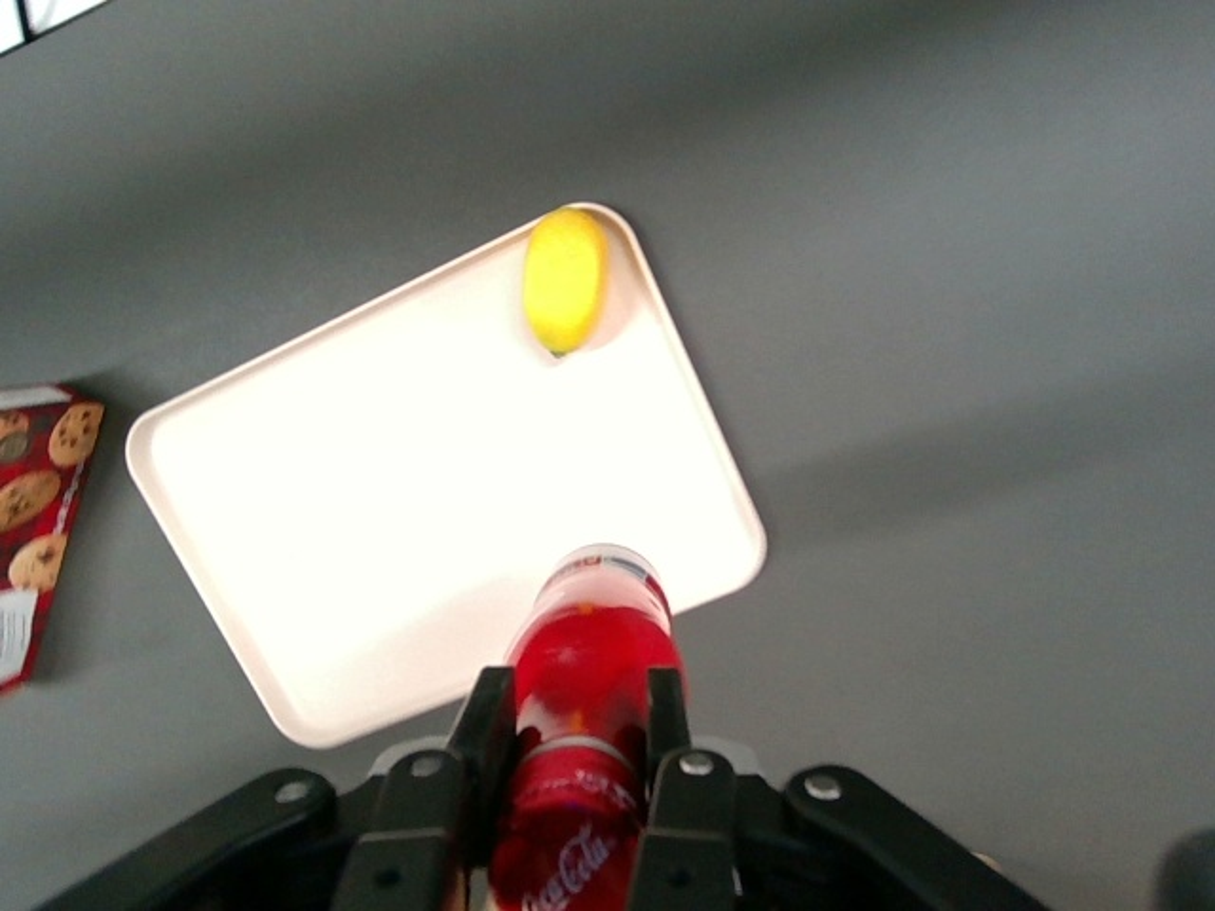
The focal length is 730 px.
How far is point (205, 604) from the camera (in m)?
0.510
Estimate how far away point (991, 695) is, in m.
0.479
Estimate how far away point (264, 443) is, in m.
0.486
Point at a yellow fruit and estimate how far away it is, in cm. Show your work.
Pixel: (564, 281)
Opposite edges: (557, 355), (571, 210)
Size in the image = √((571 − 557)² + (355 − 210)²) = 146 px
Actual size ≈ 8.3 cm
Depth = focal length × actual size / size in the image = 730 × 8.3 / 146 = 41.5 cm
